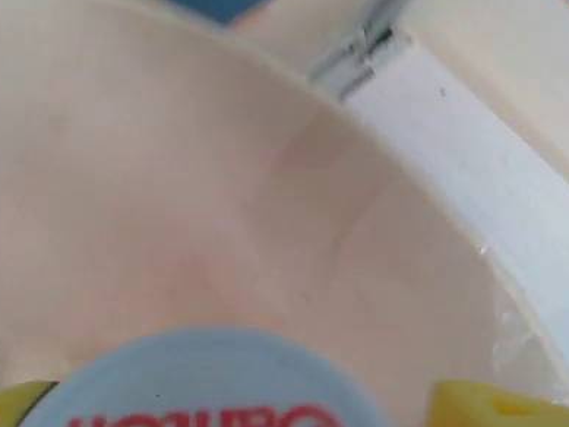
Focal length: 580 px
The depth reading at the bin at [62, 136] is 14.8cm.
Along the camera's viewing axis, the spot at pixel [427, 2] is 58.8cm out.
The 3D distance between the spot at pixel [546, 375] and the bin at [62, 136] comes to 12.8cm.
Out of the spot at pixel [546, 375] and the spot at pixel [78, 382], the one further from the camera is the spot at pixel [546, 375].
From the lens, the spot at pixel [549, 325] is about 51.5cm away.
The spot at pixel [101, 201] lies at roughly 16.9cm from the camera.
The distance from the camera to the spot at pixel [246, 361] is 6.9cm.
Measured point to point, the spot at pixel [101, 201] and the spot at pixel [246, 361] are 11.5cm apart.
